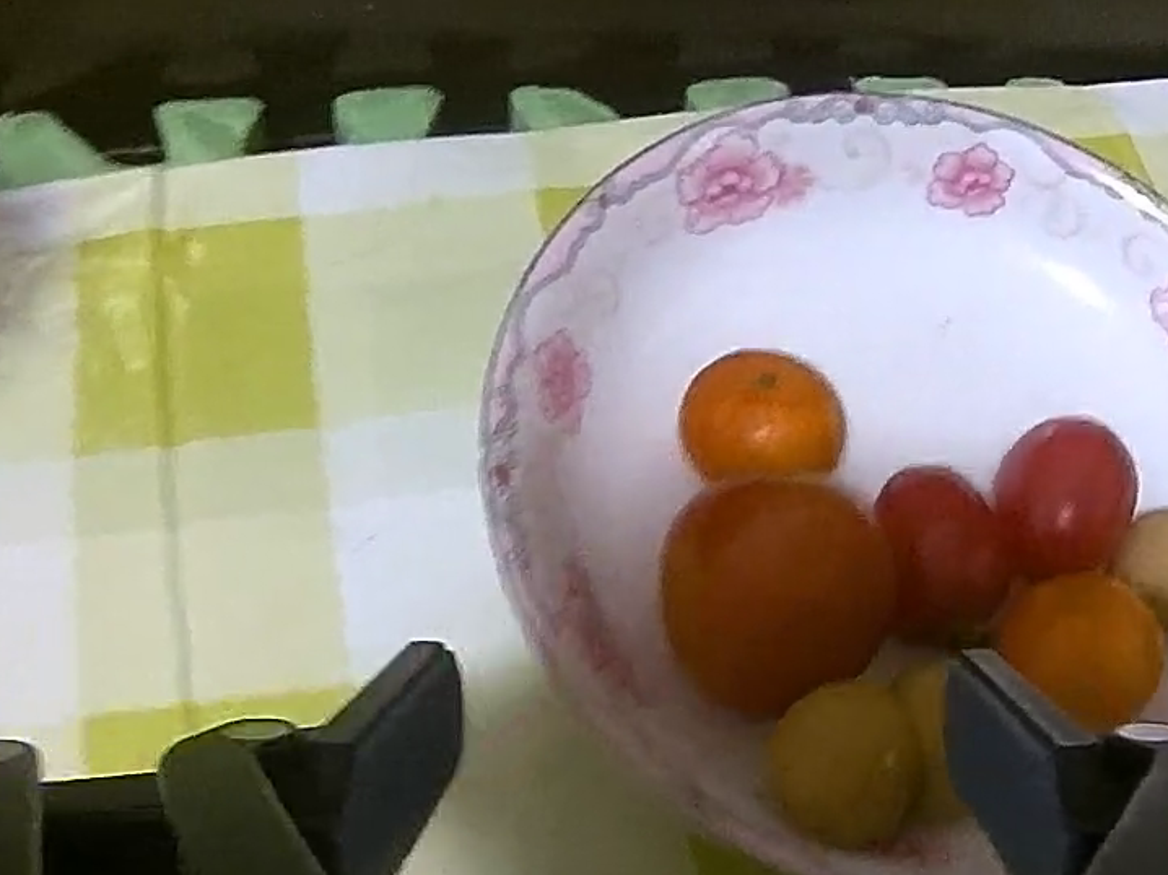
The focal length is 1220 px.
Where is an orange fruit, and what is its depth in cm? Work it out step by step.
Location: (773, 574)
Opposite edges: (669, 639), (878, 534)
Size in pixels = sqrt((878 - 669)**2 + (639 - 534)**2) = 234 px
True size ~ 4.0 cm
Depth = focal length * true size / size in pixels = 1220 * 4.0 / 234 = 20.9 cm
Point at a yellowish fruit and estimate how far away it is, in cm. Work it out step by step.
Location: (845, 758)
Opposite edges: (774, 791), (916, 743)
Size in pixels = sqrt((916 - 774)**2 + (791 - 743)**2) = 150 px
True size ~ 2.5 cm
Depth = focal length * true size / size in pixels = 1220 * 2.5 / 150 = 20.3 cm
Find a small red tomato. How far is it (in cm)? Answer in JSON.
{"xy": [1071, 478], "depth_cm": 23.4}
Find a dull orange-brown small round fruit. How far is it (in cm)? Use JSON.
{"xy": [1080, 633], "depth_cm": 21.4}
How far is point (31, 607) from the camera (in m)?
0.214
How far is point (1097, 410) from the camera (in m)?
0.274
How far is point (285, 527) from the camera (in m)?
0.235
